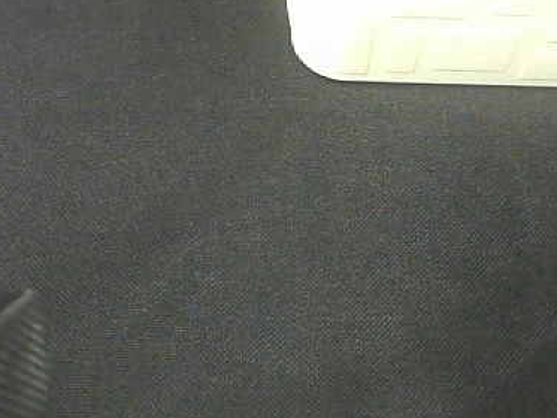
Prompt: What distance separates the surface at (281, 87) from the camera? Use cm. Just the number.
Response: 41.5

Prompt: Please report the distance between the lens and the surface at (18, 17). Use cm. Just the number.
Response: 44.5

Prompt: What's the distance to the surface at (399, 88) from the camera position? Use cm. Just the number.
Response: 41.3

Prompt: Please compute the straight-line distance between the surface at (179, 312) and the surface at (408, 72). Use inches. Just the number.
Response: 6.8

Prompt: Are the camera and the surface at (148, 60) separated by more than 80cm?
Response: no

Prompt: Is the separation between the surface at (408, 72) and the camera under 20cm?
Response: no

